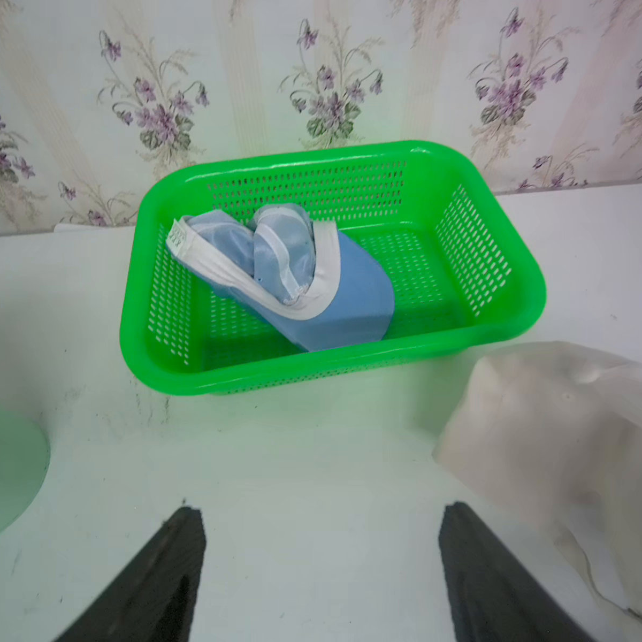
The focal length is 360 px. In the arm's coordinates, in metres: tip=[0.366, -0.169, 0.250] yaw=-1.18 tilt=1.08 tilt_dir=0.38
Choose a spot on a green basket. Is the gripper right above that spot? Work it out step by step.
Green basket: at (534, 279)
Spot straight below the gripper: (319, 565)
Error right in the picture ~ 0.193 m
Error up in the picture ~ 0.200 m
Picture right, in the arm's axes = (cos(yaw), sin(yaw)) = (cos(-1.18), sin(-1.18)) = (0.381, -0.925)
Picture up, in the arm's axes = (-sin(yaw), cos(yaw)) = (0.925, 0.381)
Move = error right * picture right + error up * picture up = 0.193 * (0.381, -0.925) + 0.200 * (0.925, 0.381) = (0.259, -0.102) m
New position = tip + move = (0.366, -0.169) + (0.259, -0.102) = (0.625, -0.271) m
Length of the move = sqrt(0.259**2 + (-0.102)**2) = 0.278 m
Lined up (within 0.02 m)? 0.278 >= 0.02, so no
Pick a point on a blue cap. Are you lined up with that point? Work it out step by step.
Blue cap: at (318, 289)
Spot straight below the gripper: (319, 565)
Error right in the picture ~ -0.004 m
Error up in the picture ~ 0.251 m
Picture right, in the arm's axes = (cos(yaw), sin(yaw)) = (cos(-1.18), sin(-1.18)) = (0.381, -0.925)
Picture up, in the arm's axes = (-sin(yaw), cos(yaw)) = (0.925, 0.381)
Move = error right * picture right + error up * picture up = -0.004 * (0.381, -0.925) + 0.251 * (0.925, 0.381) = (0.231, 0.099) m
New position = tip + move = (0.366, -0.169) + (0.231, 0.099) = (0.597, -0.070) m
Length of the move = sqrt(0.231**2 + 0.099**2) = 0.251 m
Lined up (within 0.02 m)? 0.251 >= 0.02, so no
